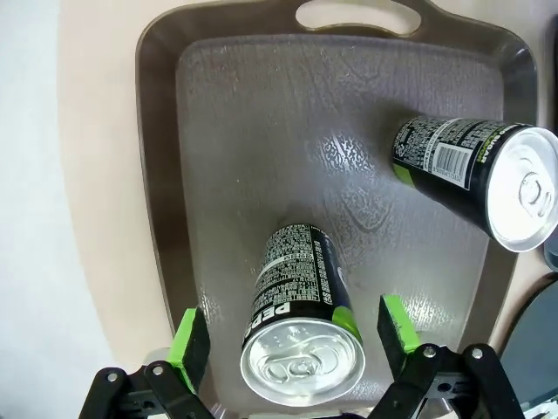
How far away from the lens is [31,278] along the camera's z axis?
25.3 centimetres

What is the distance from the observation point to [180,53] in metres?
0.187

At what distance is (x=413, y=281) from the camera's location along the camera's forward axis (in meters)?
0.242

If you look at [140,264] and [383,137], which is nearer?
[383,137]

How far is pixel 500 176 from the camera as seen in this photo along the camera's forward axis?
3.72 inches

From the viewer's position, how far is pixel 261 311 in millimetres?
127

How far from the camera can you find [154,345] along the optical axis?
27.1 centimetres

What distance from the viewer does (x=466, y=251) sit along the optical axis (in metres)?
0.234

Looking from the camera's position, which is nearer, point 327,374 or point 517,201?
point 517,201

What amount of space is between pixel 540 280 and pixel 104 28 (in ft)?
1.533

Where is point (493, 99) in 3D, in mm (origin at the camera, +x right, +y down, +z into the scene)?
(166, -88, 194)

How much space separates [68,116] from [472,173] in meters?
0.267

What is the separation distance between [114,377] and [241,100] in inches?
6.86

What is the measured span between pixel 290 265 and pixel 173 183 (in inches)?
4.10

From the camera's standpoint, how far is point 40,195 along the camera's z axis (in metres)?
0.224

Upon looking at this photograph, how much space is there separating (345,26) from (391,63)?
4.0 cm

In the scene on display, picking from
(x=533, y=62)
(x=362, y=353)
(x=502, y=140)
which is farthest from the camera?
(x=533, y=62)

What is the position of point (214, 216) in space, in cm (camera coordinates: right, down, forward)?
(-4.7, 0.2, 22.3)

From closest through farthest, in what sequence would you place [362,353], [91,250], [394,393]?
1. [394,393]
2. [362,353]
3. [91,250]

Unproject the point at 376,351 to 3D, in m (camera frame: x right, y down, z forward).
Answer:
(0.090, 0.128, 0.266)

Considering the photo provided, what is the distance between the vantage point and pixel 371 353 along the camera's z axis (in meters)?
0.266

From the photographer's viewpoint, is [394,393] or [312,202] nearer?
[394,393]

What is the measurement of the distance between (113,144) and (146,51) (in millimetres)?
78
